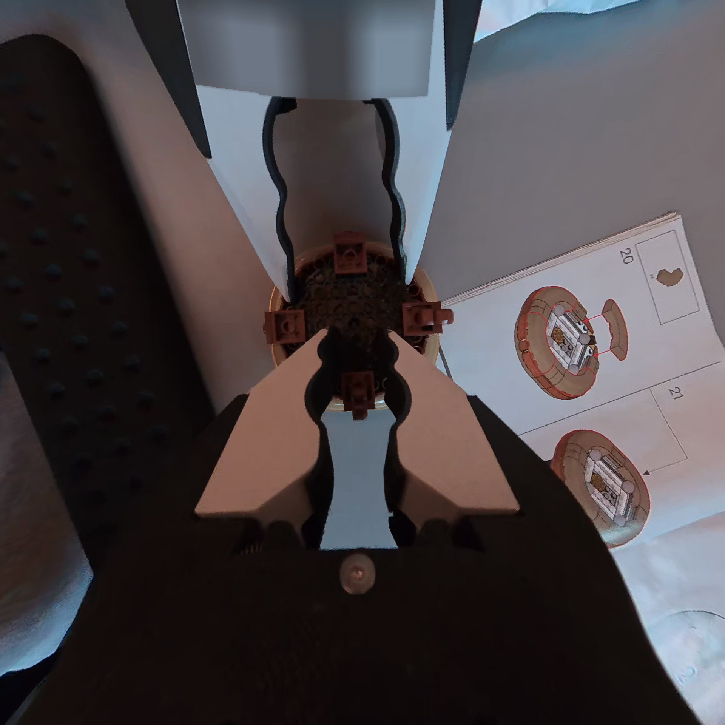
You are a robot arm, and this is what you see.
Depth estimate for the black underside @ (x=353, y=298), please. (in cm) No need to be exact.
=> 15 cm from the camera.
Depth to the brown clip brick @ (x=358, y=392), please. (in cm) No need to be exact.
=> It's about 15 cm away.
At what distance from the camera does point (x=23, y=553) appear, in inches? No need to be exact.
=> 8 in from the camera.
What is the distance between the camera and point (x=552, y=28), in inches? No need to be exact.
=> Maybe 7 in.
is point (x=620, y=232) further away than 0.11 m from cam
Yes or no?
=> Yes
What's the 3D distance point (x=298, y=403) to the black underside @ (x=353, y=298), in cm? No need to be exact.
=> The distance is about 7 cm.
